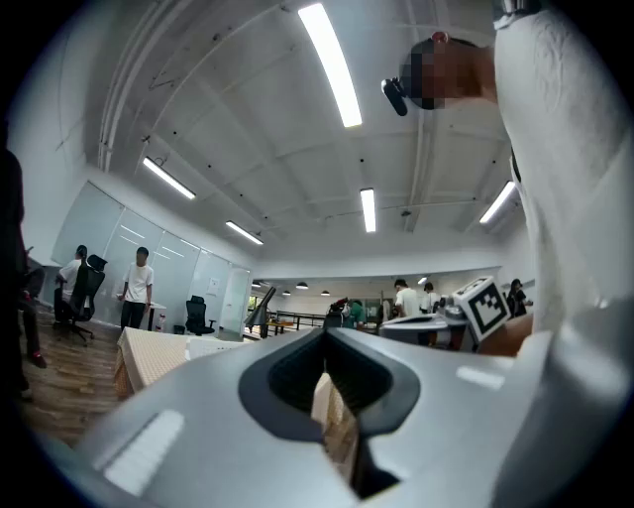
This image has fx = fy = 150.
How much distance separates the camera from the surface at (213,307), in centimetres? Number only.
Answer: 360.5
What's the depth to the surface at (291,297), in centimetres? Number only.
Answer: 573.7
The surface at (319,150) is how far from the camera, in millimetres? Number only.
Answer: 2432
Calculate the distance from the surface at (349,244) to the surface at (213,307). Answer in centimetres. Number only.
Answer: 440.8
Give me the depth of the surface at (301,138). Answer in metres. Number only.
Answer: 2.216
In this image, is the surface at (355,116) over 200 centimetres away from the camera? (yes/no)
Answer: No
